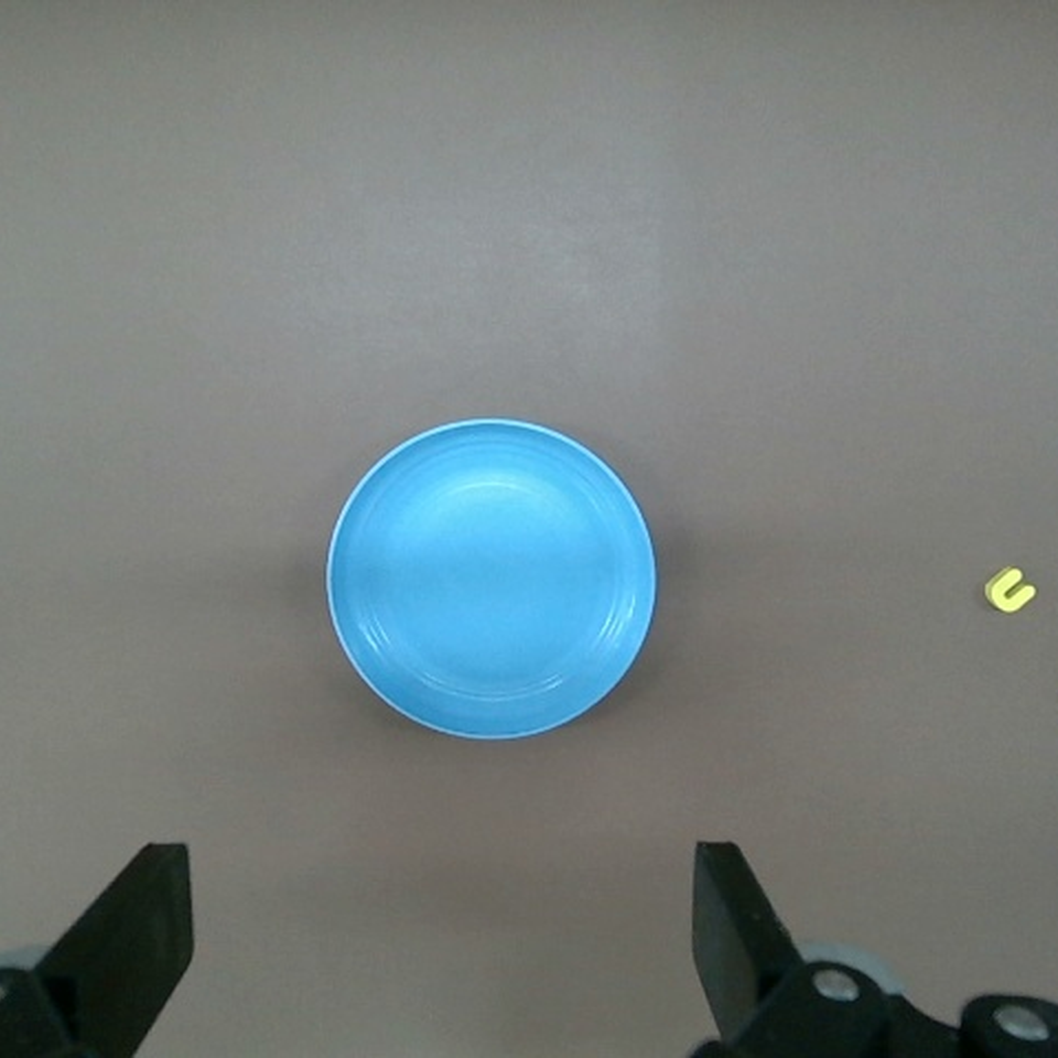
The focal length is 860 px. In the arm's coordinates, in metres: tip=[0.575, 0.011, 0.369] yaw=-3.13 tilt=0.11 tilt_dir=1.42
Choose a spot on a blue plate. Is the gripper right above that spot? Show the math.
Blue plate: pixel (488, 578)
Going straight down, the gripper lands at: (491, 522)
Offset right in the picture ≈ -0.003 m
Offset up in the picture ≈ -0.036 m
Picture right, in the arm's axes = (cos(yaw), sin(yaw)) = (cos(-3.13), sin(-3.13)) = (-1.000, -0.012)
Picture up, in the arm's axes = (-sin(yaw), cos(yaw)) = (0.012, -1.000)
Move = offset right · picture right + offset up · picture up = -0.003 · (-1.000, -0.012) + (-0.036) · (0.012, -1.000) = (0.003, 0.036) m
New position = tip + move = (0.575, 0.011) + (0.003, 0.036) = (0.578, 0.047) m
Length of the move = √(0.003² + 0.036²) = 0.036 m
Lined up (within 0.02 m)? 0.036 ≥ 0.02, so no
